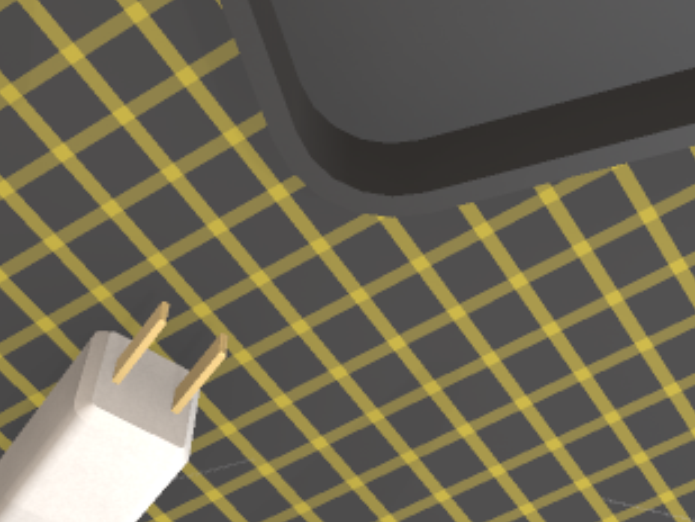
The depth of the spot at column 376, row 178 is 19.9 cm.
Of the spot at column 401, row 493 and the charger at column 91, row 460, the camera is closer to the charger at column 91, row 460.
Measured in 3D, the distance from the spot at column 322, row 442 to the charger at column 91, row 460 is 5.3 cm.
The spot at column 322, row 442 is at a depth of 25.3 cm.
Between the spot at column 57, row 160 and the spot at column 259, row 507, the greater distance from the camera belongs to the spot at column 259, row 507.
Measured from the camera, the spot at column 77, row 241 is 22.5 cm away.
